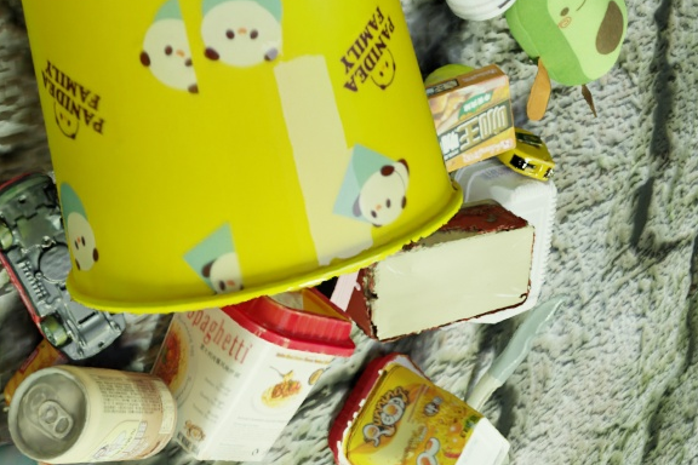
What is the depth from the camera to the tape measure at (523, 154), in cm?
108.3
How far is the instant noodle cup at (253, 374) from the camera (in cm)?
79.9
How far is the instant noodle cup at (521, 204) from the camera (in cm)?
109.4
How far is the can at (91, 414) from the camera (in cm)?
71.3
